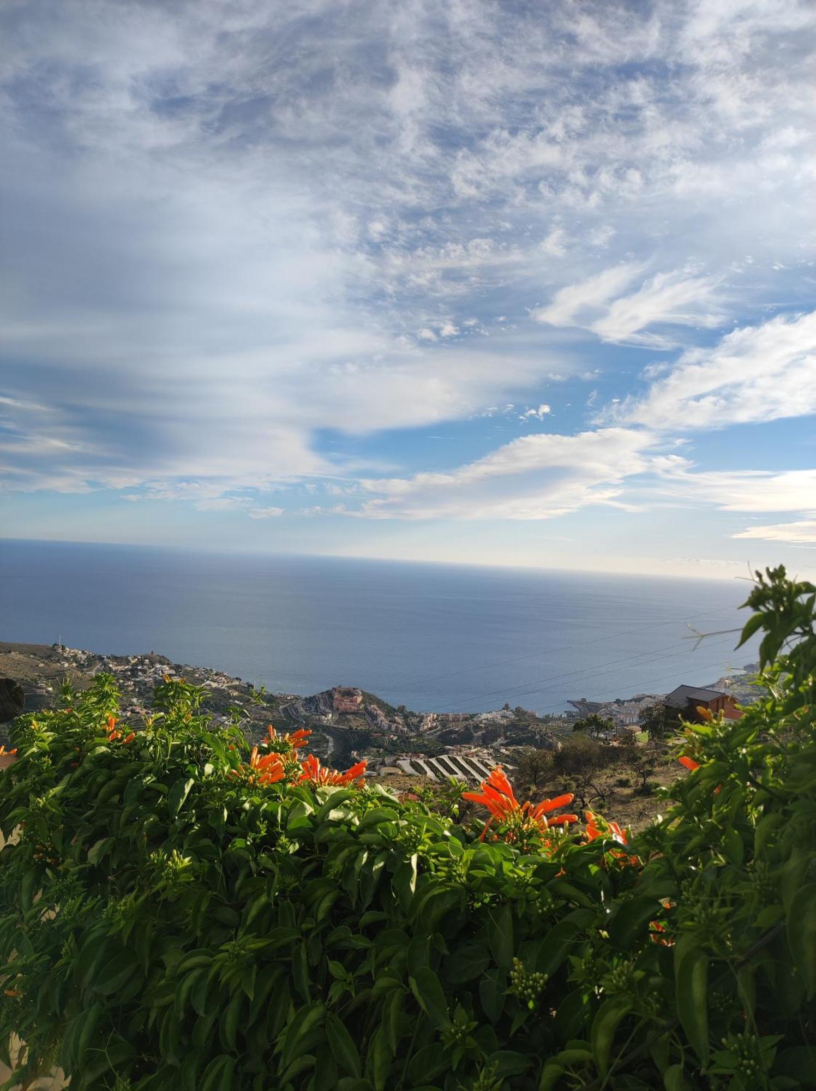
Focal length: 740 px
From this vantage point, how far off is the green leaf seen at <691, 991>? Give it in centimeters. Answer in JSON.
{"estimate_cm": 42.3}
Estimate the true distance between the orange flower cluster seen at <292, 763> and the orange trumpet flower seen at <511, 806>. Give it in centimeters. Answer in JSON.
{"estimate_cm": 26.3}
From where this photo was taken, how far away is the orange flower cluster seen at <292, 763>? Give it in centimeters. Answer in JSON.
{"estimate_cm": 77.4}
